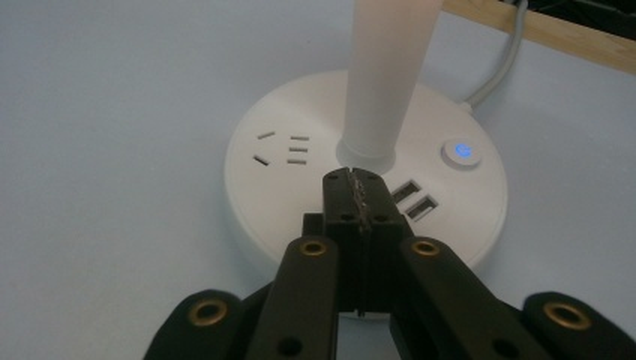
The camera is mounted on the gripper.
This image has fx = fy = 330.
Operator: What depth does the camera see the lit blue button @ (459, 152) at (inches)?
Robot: 5.3 inches
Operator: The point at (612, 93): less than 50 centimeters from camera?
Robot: yes
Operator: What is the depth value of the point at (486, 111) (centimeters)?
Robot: 19.7 centimeters
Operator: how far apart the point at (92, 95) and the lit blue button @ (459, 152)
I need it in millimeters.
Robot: 206 millimeters
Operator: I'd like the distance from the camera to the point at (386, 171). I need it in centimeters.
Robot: 12.9 centimeters
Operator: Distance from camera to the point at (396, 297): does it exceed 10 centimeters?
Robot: no
